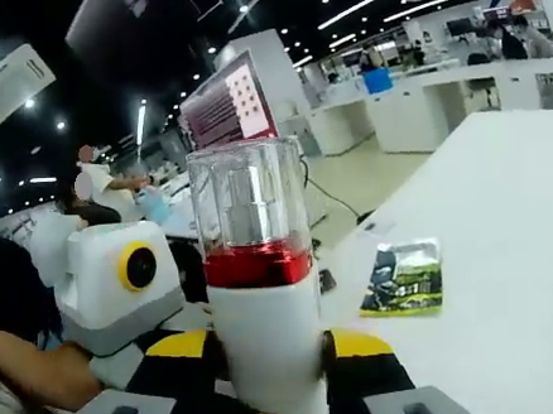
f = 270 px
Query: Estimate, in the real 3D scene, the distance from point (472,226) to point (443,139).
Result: About 98.1 in
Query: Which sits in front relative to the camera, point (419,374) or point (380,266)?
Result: Point (419,374)
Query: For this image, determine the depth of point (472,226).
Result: About 14.1 in
